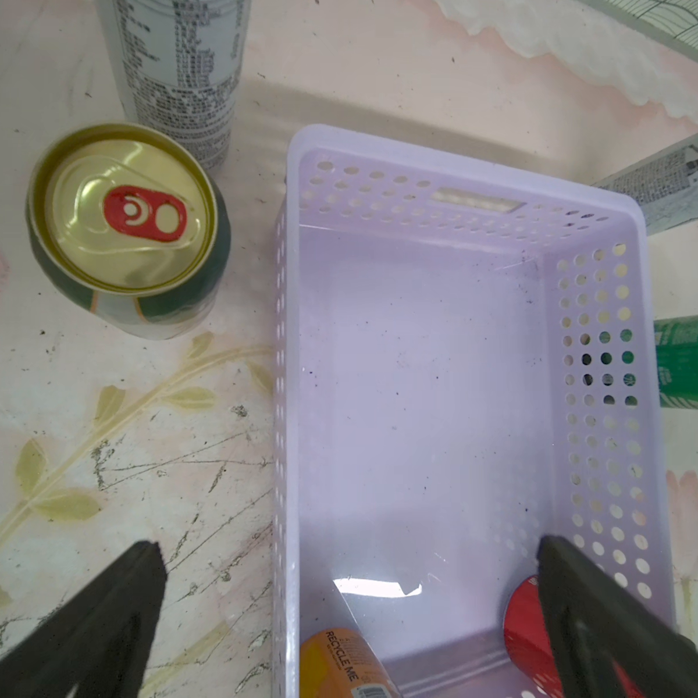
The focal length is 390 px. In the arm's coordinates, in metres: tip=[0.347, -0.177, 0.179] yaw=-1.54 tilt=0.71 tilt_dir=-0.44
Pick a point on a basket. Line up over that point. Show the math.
Basket: pixel (467, 386)
Where the gripper would land: (281, 493)
Error right in the image ≈ 0.161 m
Error up in the image ≈ 0.048 m
Image right, in the arm's axes = (cos(yaw), sin(yaw)) = (cos(-1.54), sin(-1.54)) = (0.031, -1.000)
Image up, in the arm's axes = (-sin(yaw), cos(yaw)) = (1.000, 0.031)
Move = error right × image right + error up × image up = 0.161 × (0.031, -1.000) + 0.048 × (1.000, 0.031) = (0.053, -0.160) m
Target = tip + move = (0.347, -0.177) + (0.053, -0.160) = (0.400, -0.337) m
Length of the move = √(0.053² + (-0.160)²) = 0.169 m
Lined up before moving (within 0.02 m)? 0.169 ≥ 0.02, so no
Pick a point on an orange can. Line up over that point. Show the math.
Orange can: pixel (339, 665)
Where the gripper would land: (281, 493)
Error right in the image ≈ 0.042 m
Error up in the image ≈ -0.094 m
Image right, in the arm's axes = (cos(yaw), sin(yaw)) = (cos(-1.54), sin(-1.54)) = (0.031, -1.000)
Image up, in the arm's axes = (-sin(yaw), cos(yaw)) = (1.000, 0.031)
Move = error right × image right + error up × image up = 0.042 × (0.031, -1.000) + (-0.094) × (1.000, 0.031) = (-0.093, -0.045) m
Target = tip + move = (0.347, -0.177) + (-0.093, -0.045) = (0.254, -0.222) m
Length of the move = √((-0.093)² + (-0.045)²) = 0.103 m
Lined up before moving (within 0.02 m)? 0.103 ≥ 0.02, so no
